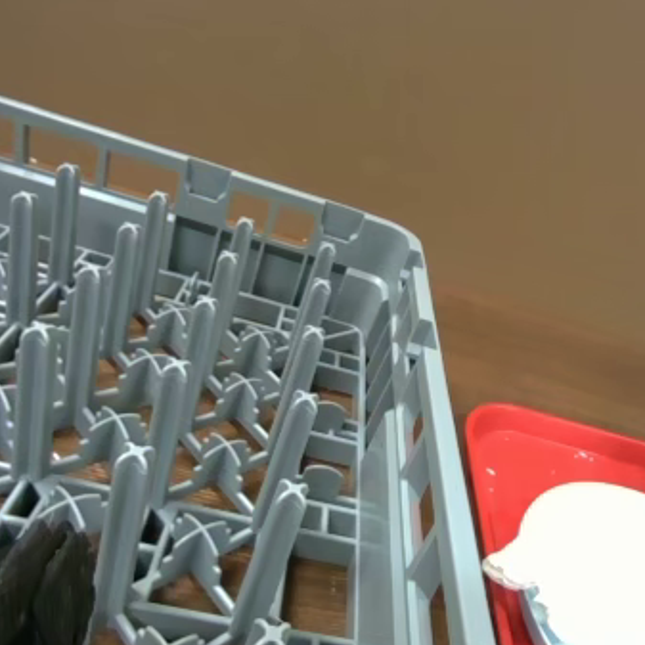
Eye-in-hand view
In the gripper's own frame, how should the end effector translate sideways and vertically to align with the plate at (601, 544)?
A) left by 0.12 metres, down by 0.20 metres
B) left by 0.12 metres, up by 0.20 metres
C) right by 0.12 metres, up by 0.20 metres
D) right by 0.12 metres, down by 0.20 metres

D) right by 0.12 metres, down by 0.20 metres

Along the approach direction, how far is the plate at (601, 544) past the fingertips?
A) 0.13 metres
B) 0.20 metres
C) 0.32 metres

B) 0.20 metres

